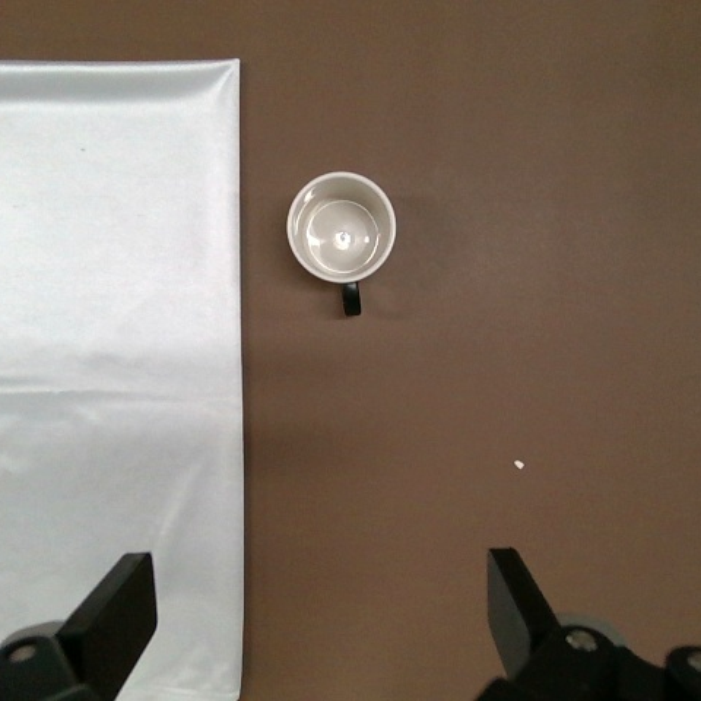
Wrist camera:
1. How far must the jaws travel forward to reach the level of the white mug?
around 42 centimeters
